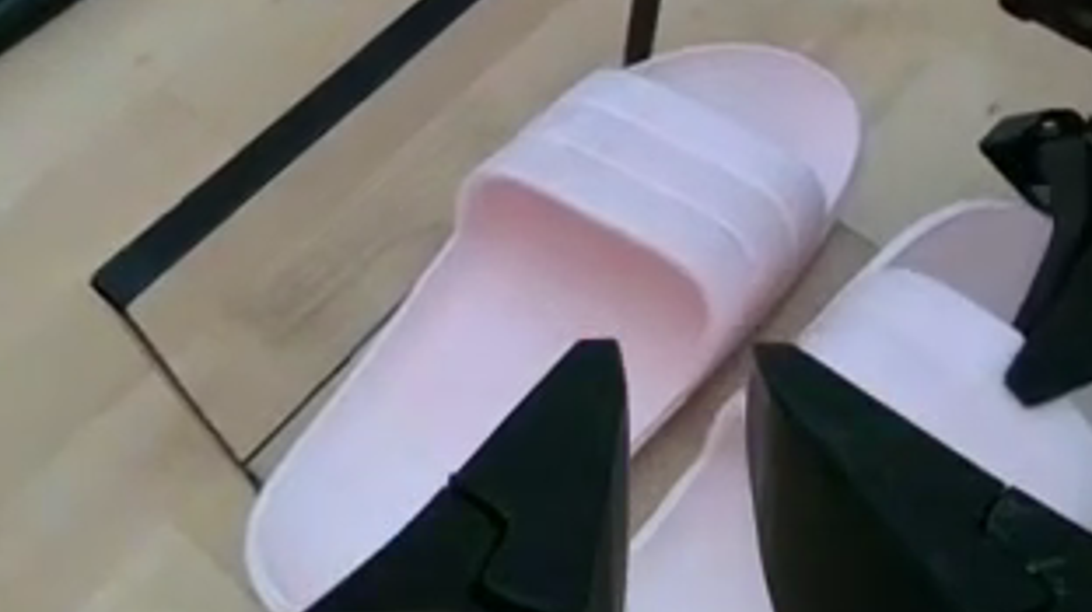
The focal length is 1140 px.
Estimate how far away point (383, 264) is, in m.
0.434
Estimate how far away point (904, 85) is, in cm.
49.6
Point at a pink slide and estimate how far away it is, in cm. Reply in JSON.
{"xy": [638, 229], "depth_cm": 32.7}
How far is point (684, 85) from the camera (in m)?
0.391
